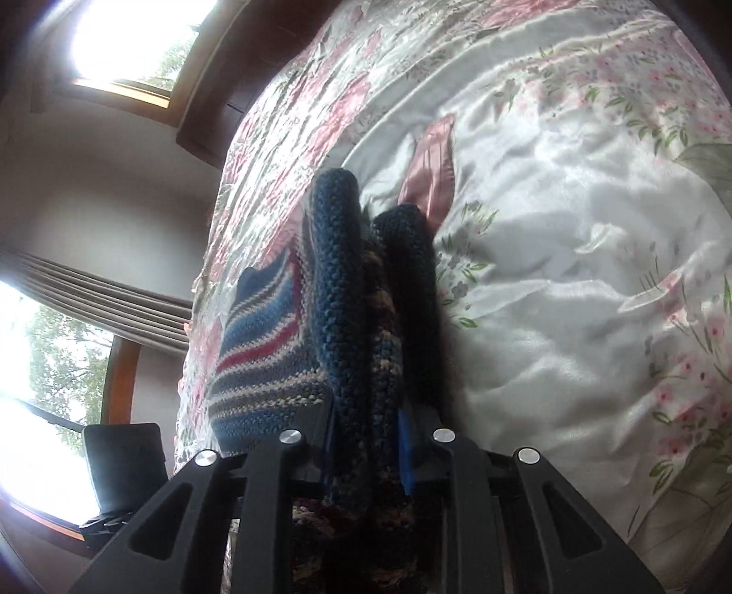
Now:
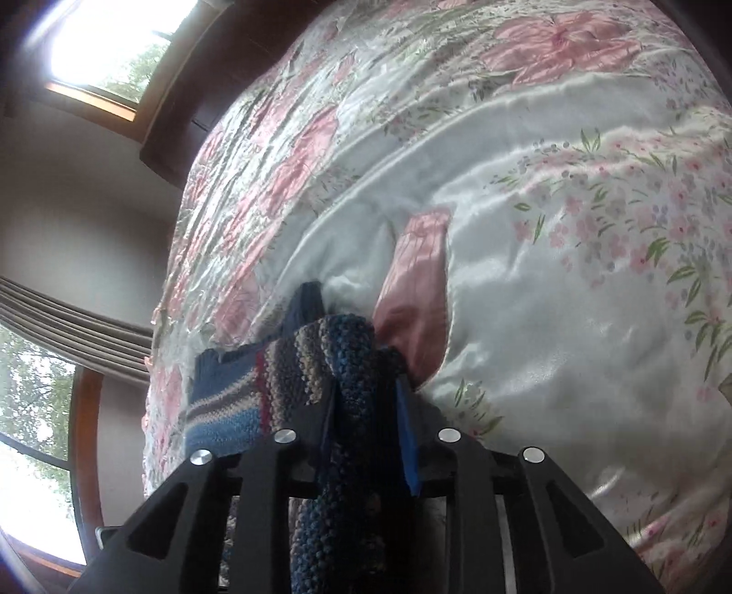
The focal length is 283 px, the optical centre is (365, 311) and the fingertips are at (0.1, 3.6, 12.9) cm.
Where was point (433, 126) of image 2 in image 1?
[442, 66]
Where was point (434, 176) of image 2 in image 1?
[442, 95]
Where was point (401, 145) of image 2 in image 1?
[419, 82]
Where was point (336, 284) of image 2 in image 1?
[370, 186]
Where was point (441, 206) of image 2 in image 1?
[448, 113]
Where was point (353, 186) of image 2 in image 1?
[384, 116]
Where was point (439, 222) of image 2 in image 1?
[447, 124]
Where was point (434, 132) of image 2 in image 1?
[442, 69]
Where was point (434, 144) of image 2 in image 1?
[442, 75]
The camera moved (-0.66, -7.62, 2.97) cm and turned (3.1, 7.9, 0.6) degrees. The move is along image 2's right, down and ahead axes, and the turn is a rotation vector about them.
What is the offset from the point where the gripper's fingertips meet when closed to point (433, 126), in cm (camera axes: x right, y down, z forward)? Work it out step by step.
Match in image 1: (442, 66)
Lens distortion: too large to triangulate
Depth by eye: about 15.2 cm
Right of the camera: about 4.5 cm
Down from the camera: about -12.1 cm
Offset = (right, down, depth) - fingertips = (4.5, -12.1, 15.2) - (0.1, 3.6, 12.9) = (4.4, -15.7, 2.3) cm
Between the fingers? no
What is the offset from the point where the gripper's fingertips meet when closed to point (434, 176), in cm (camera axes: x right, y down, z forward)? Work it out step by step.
Match in image 1: (442, 95)
Lens distortion: too large to triangulate
Depth by eye: about 14.5 cm
Right of the camera: about 4.0 cm
Down from the camera: about -7.7 cm
Offset = (right, down, depth) - fingertips = (4.0, -7.7, 14.5) - (0.1, 3.6, 12.9) = (3.9, -11.3, 1.6) cm
Between the fingers? no
